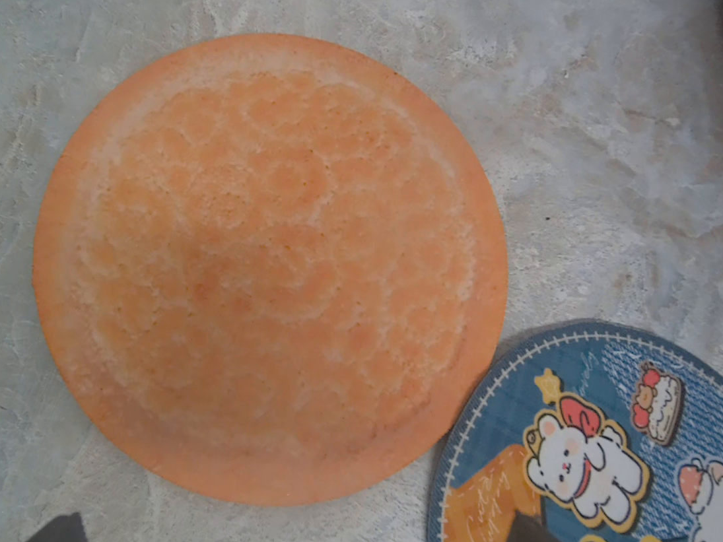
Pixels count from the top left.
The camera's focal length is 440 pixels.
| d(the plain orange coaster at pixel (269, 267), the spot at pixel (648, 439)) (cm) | 18.2 |
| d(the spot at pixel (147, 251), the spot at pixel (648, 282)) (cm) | 23.7 |
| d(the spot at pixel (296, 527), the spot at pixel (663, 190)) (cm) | 24.0 |
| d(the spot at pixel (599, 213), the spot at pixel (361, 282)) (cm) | 13.4 |
